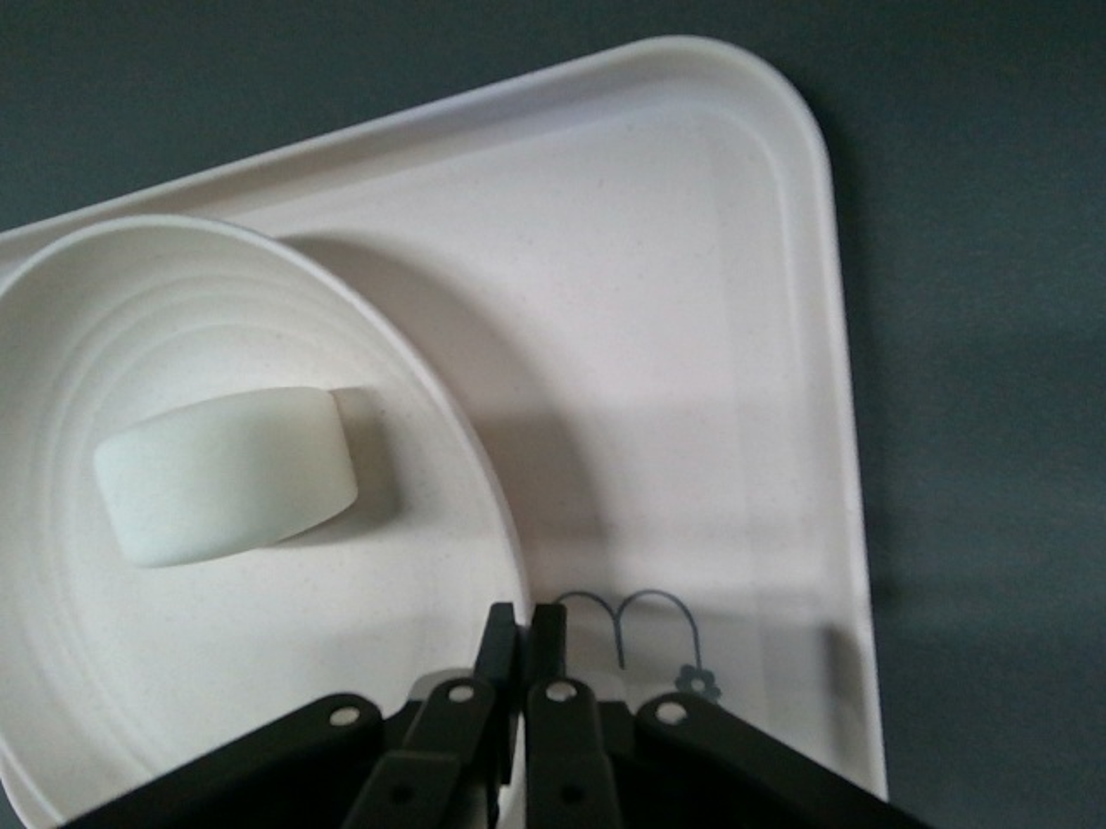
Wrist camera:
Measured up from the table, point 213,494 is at 4.8 centimeters.
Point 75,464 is 2.0 centimeters above the table.
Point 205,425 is 4.7 centimeters above the table.
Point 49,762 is 3.4 centimeters above the table.
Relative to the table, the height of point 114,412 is 1.9 centimeters.
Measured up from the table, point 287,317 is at 1.5 centimeters.
